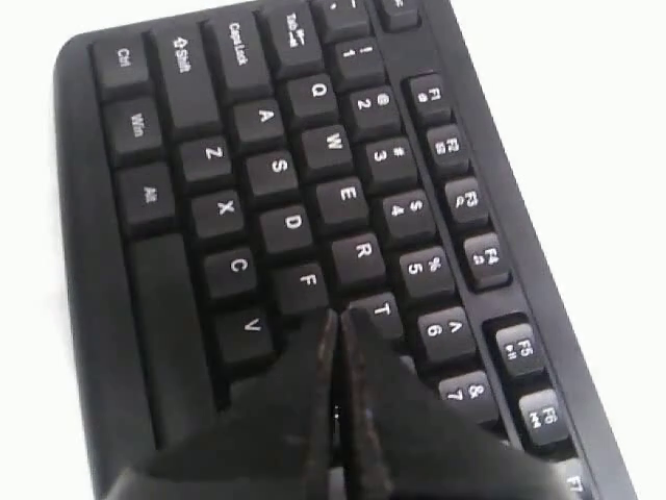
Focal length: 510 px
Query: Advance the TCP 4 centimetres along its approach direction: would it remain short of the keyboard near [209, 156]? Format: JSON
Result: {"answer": true}
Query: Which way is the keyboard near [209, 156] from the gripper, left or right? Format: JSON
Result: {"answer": "left"}
